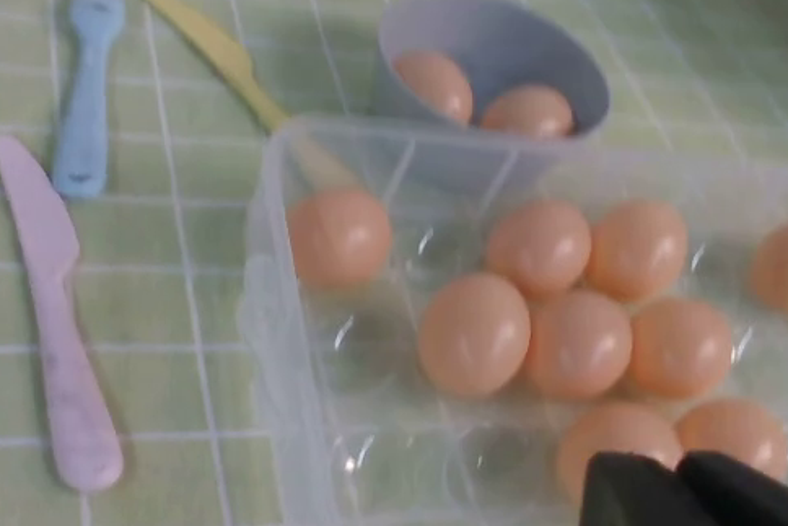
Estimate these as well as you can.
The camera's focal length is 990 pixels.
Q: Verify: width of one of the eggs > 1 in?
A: yes
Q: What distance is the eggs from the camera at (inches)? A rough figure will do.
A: approx. 14 in
